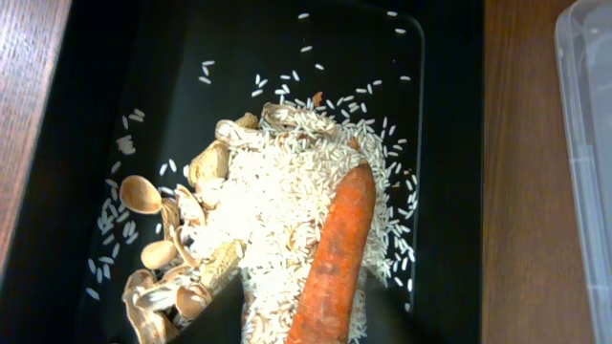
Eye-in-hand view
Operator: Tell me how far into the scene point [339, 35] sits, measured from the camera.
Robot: 187 mm
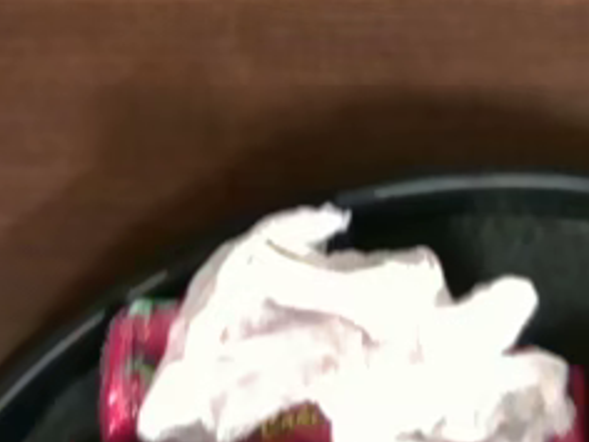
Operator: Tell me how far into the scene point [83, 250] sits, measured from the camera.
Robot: 238 mm
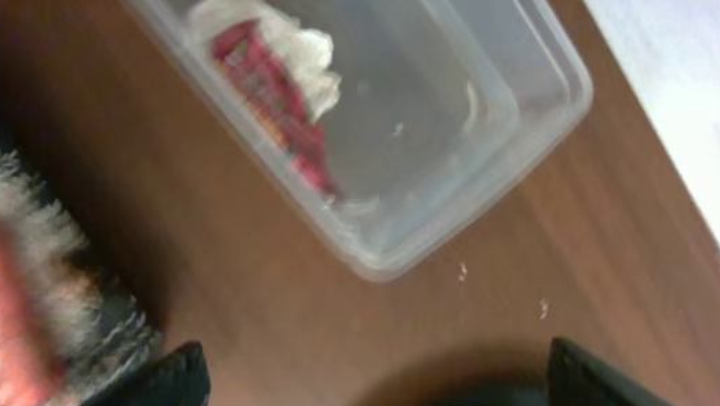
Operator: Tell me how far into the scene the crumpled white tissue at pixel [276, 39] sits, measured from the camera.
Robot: 329 mm
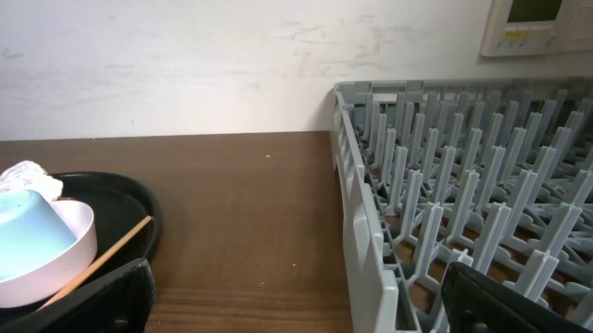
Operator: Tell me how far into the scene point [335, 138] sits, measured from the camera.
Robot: 472 mm
